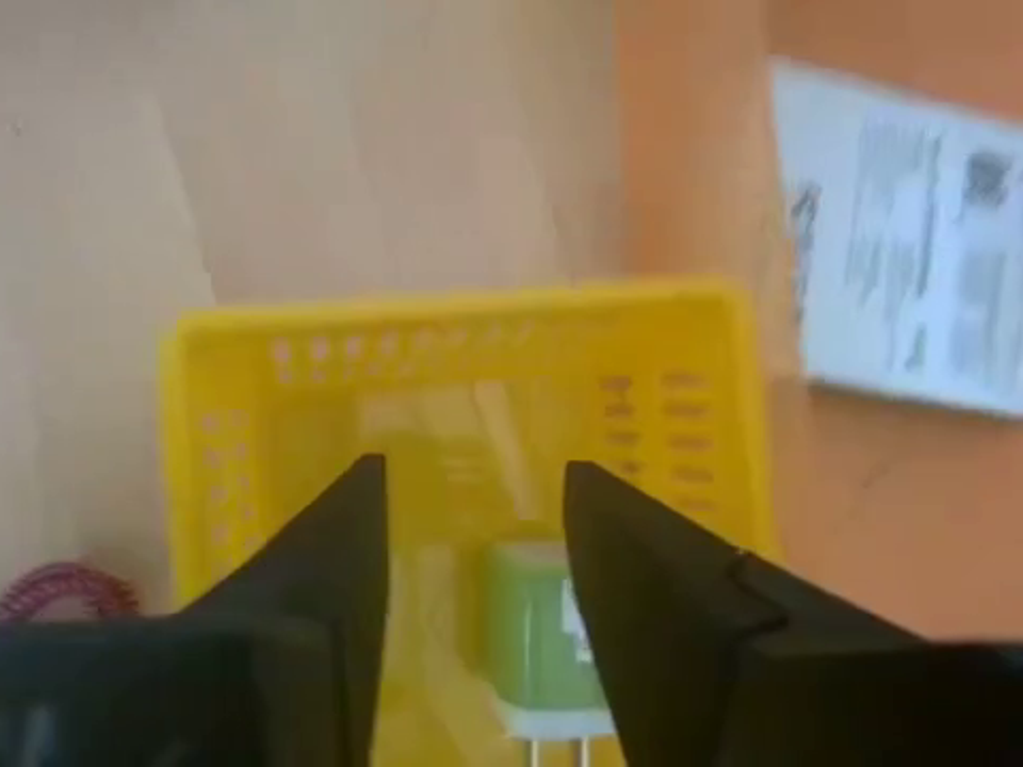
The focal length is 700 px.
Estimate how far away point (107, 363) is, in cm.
16.7
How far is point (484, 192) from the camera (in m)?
0.19
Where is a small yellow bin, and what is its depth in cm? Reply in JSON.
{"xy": [497, 384], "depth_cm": 18.2}
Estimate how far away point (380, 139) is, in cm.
18.1
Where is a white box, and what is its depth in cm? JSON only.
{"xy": [938, 194], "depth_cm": 19.5}
